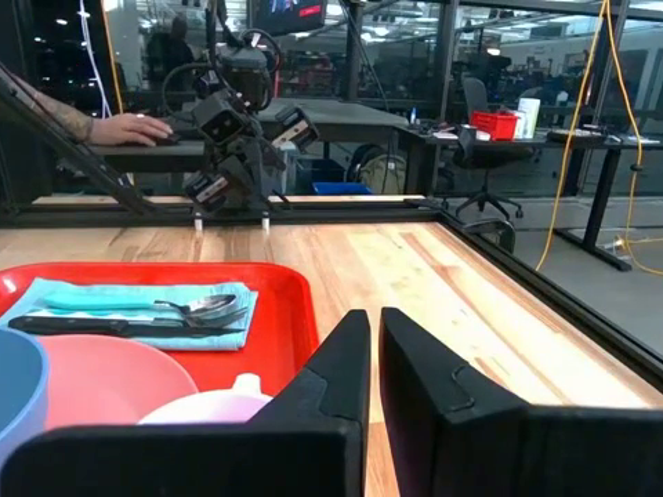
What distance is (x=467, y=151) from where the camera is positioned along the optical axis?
2312 mm

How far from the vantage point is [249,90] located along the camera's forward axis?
579 millimetres

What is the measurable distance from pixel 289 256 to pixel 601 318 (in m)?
0.386

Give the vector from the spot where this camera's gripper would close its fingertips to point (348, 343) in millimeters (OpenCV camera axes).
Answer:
(-7, -2, -26)

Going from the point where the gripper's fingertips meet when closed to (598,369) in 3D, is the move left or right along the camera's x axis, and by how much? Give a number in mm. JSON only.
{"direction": "right", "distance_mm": 236}

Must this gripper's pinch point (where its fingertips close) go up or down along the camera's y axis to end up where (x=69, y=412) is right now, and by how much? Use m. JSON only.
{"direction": "down", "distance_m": 0.099}

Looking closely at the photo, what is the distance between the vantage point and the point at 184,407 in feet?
0.694

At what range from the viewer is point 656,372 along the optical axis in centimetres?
39.7

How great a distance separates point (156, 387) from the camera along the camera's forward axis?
1.101ft

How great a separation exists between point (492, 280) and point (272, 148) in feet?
1.078

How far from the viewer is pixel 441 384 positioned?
0.067m

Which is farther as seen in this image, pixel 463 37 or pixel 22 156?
pixel 463 37

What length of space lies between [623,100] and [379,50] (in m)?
2.038

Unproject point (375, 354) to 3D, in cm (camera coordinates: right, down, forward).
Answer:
(3.8, 9.3, 39.4)

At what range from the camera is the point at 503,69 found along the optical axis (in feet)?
11.583

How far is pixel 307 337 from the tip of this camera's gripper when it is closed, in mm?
305

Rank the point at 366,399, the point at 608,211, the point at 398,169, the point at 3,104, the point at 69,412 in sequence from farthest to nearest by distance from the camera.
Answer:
the point at 608,211, the point at 398,169, the point at 3,104, the point at 69,412, the point at 366,399

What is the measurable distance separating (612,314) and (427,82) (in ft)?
6.963

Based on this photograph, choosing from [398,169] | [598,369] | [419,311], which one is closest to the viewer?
[598,369]

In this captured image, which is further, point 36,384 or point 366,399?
point 36,384

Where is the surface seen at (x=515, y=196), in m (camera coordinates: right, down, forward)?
(1.595, -0.448, 3.886)

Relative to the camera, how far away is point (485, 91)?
3305 mm

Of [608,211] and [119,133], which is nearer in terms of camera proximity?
[119,133]

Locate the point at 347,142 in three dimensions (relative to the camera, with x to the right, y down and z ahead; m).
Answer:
(0.039, -0.257, 1.095)

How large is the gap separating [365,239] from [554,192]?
3786mm

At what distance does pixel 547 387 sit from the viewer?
0.384 m

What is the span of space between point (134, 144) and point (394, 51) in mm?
2826
